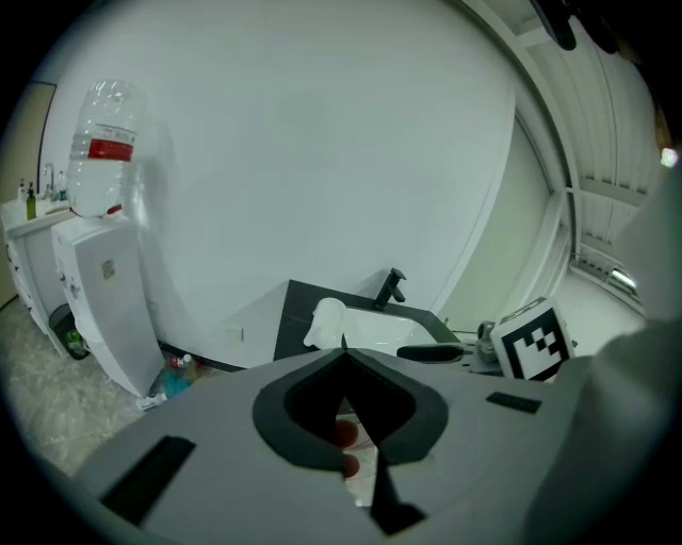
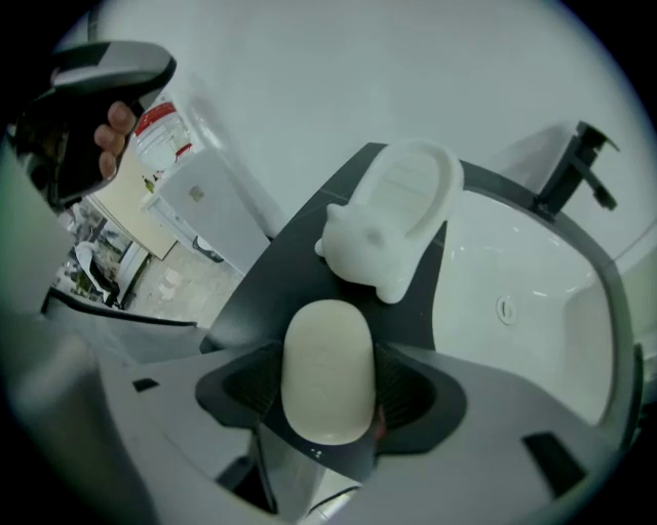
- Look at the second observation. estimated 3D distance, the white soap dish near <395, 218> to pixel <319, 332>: 94 millimeters
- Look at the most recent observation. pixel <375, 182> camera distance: 123 millimeters
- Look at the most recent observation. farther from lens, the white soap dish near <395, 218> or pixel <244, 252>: Pixel <244, 252>
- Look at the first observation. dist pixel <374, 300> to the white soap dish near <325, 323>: 372 millimeters
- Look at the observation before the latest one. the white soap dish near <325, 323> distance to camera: 373 millimeters
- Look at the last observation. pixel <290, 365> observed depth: 79 millimeters
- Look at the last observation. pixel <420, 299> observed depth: 114 millimeters
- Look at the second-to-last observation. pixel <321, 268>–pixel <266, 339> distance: 441 millimeters
